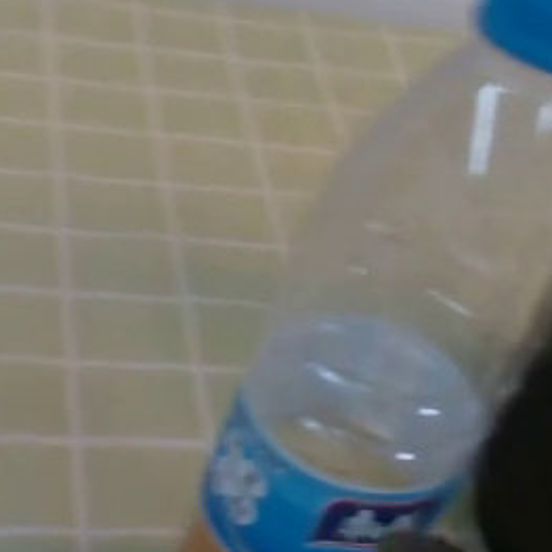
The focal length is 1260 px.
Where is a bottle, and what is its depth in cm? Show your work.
Position in the image: (441, 242)
Endpoints: (290, 256), (511, 377)
Size in the image = sqrt((511 - 290)^2 + (377 - 256)^2) = 252 px
Actual size: about 5.8 cm
Depth = focal length * actual size / size in the image = 1260 * 5.8 / 252 = 29.0 cm
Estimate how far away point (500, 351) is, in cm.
28.5
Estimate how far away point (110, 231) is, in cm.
52.4
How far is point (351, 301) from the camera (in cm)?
27.8
